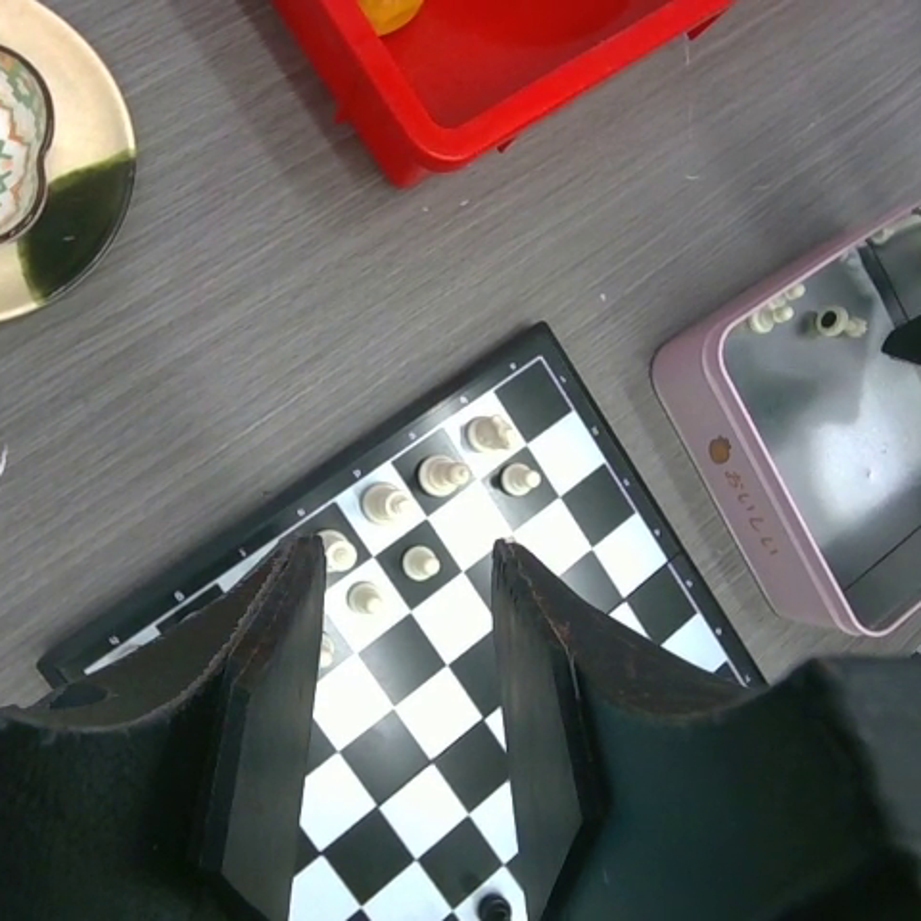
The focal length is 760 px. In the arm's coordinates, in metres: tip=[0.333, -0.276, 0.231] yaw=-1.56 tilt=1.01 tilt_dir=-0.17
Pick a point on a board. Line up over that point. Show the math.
Board: at (405, 810)
Spot straight below the gripper: (285, 550)
Error right in the picture ≈ 0.056 m
Error up in the picture ≈ -0.120 m
Picture right, in the arm's axes = (cos(yaw), sin(yaw)) = (cos(-1.56), sin(-1.56)) = (0.011, -1.000)
Picture up, in the arm's axes = (-sin(yaw), cos(yaw)) = (1.000, 0.011)
Move = error right * picture right + error up * picture up = 0.056 * (0.011, -1.000) + (-0.120) * (1.000, 0.011) = (-0.119, -0.057) m
New position = tip + move = (0.333, -0.276) + (-0.119, -0.057) = (0.214, -0.333) m
Length of the move = sqrt((-0.119)^2 + (-0.057)^2) = 0.132 m
Lined up before moving (within 0.02 m)? 0.132 >= 0.02, so no
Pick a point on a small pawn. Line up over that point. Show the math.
Small pawn: at (520, 478)
Spot straight below the gripper: (285, 550)
Error right in the picture ≈ 0.109 m
Error up in the picture ≈ 0.035 m
Picture right, in the arm's axes = (cos(yaw), sin(yaw)) = (cos(-1.56), sin(-1.56)) = (0.011, -1.000)
Picture up, in the arm's axes = (-sin(yaw), cos(yaw)) = (1.000, 0.011)
Move = error right * picture right + error up * picture up = 0.109 * (0.011, -1.000) + 0.035 * (1.000, 0.011) = (0.036, -0.109) m
New position = tip + move = (0.333, -0.276) + (0.036, -0.109) = (0.369, -0.385) m
Length of the move = sqrt(0.036^2 + (-0.109)^2) = 0.115 m
Lined up before moving (within 0.02 m)? 0.115 >= 0.02, so no
